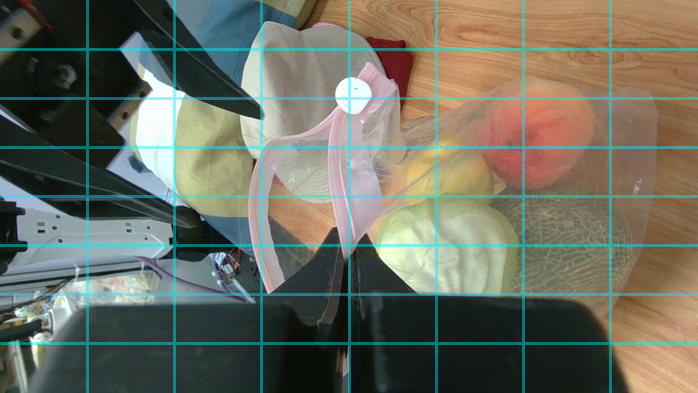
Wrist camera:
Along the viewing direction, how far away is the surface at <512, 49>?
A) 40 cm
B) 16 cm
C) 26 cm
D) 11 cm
A)
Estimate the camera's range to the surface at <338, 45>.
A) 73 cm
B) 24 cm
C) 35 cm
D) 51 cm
D)
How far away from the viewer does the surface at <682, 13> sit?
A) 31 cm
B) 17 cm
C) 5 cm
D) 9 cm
A)
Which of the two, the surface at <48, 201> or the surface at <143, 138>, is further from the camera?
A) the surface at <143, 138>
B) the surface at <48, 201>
A)
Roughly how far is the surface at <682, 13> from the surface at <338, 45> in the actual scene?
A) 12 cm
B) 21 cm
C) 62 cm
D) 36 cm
D)
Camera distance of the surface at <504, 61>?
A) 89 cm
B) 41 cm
B)
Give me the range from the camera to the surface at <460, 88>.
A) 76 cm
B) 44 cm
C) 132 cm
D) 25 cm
B)
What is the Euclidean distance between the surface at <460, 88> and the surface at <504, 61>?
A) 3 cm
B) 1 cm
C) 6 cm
C)
